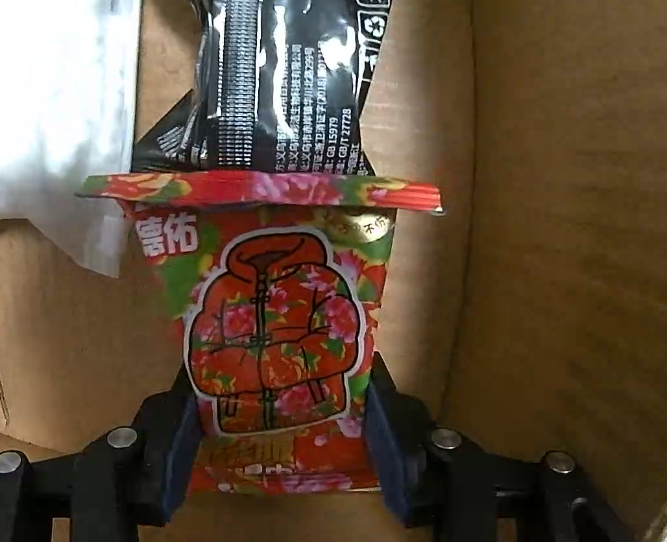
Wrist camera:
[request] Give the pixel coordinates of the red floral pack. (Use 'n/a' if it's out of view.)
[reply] (x=279, y=318)
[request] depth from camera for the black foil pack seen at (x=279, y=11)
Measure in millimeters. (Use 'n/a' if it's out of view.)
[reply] Roughly 75 millimetres
